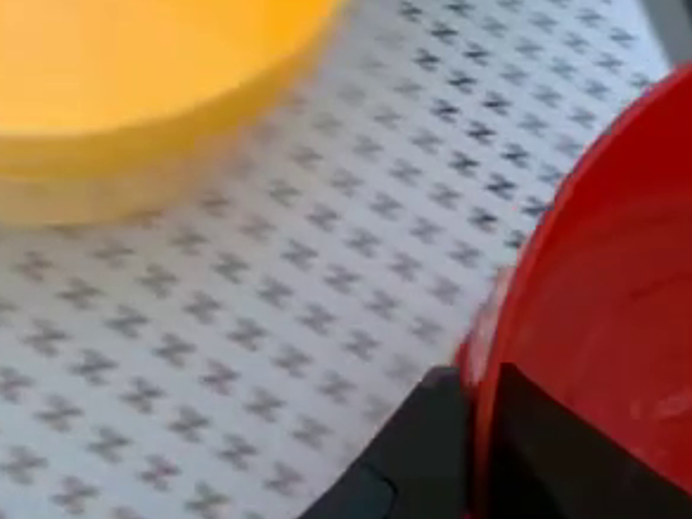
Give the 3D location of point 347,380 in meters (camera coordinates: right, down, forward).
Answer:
(0.001, 0.027, 0.172)

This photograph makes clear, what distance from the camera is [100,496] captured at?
151 mm

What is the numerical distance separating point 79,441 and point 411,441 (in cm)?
9.7

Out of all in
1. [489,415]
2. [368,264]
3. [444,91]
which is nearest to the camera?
[489,415]

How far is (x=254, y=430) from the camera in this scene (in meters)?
0.16

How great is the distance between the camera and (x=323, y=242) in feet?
0.60

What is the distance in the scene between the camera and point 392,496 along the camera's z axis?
67mm

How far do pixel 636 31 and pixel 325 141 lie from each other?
0.364ft

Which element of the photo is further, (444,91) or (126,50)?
(444,91)

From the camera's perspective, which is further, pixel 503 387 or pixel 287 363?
pixel 287 363

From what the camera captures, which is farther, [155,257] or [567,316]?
[155,257]

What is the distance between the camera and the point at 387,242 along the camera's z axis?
187 mm

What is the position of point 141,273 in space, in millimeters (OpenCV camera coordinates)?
(-44, 3, 170)

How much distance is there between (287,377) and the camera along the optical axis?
16.9 centimetres

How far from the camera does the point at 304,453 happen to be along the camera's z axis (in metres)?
0.16

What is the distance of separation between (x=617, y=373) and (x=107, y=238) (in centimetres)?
11.0

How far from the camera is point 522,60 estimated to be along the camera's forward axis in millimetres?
219

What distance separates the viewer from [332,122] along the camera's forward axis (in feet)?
0.64

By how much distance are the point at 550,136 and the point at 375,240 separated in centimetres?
6.3

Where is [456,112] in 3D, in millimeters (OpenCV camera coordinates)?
(30, -39, 206)

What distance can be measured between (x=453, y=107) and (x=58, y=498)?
133 mm

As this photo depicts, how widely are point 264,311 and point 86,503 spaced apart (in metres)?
0.05

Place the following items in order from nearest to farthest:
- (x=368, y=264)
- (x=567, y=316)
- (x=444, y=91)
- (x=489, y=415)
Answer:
(x=489, y=415)
(x=567, y=316)
(x=368, y=264)
(x=444, y=91)
